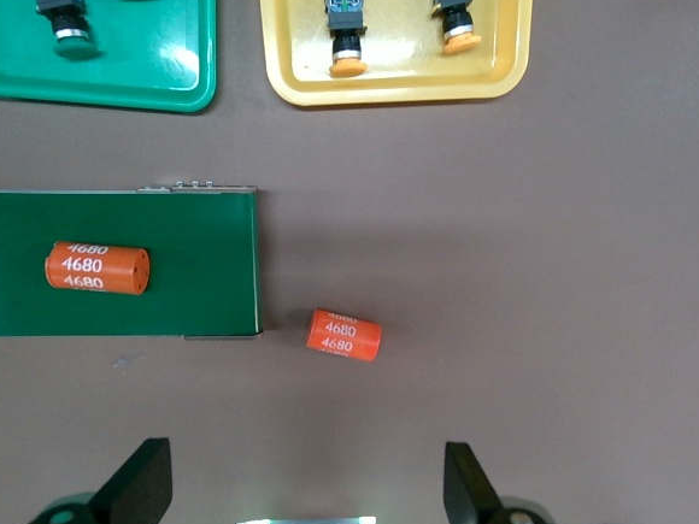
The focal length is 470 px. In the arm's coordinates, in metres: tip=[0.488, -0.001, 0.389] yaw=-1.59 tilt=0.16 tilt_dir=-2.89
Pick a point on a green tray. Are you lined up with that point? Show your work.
Green tray: pixel (197, 233)
Spot straight below the gripper: (315, 245)
Error right in the image ≈ -0.117 m
Error up in the image ≈ 0.029 m
Image right, in the arm's axes = (cos(yaw), sin(yaw)) = (cos(-1.59), sin(-1.59)) = (-0.019, -1.000)
Image up, in the arm's axes = (-sin(yaw), cos(yaw)) = (1.000, -0.019)
Move = error right * image right + error up * image up = -0.117 * (-0.019, -1.000) + 0.029 * (1.000, -0.019) = (0.031, 0.116) m
Target = tip + move = (0.488, -0.001) + (0.031, 0.116) = (0.519, 0.115) m
Length of the move = sqrt(0.031^2 + 0.116^2) = 0.120 m
Lined up (within 0.02 m)? 0.120 >= 0.02, so no
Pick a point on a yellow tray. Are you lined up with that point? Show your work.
Yellow tray: pixel (410, 70)
Spot straight below the gripper: (315, 245)
Error right in the image ≈ 0.106 m
Error up in the image ≈ 0.188 m
Image right, in the arm's axes = (cos(yaw), sin(yaw)) = (cos(-1.59), sin(-1.59)) = (-0.019, -1.000)
Image up, in the arm's axes = (-sin(yaw), cos(yaw)) = (1.000, -0.019)
Move = error right * image right + error up * image up = 0.106 * (-0.019, -1.000) + 0.188 * (1.000, -0.019) = (0.186, -0.110) m
Target = tip + move = (0.488, -0.001) + (0.186, -0.110) = (0.674, -0.111) m
Length of the move = sqrt(0.186^2 + (-0.110)^2) = 0.216 m
Lined up (within 0.02 m)? 0.216 >= 0.02, so no
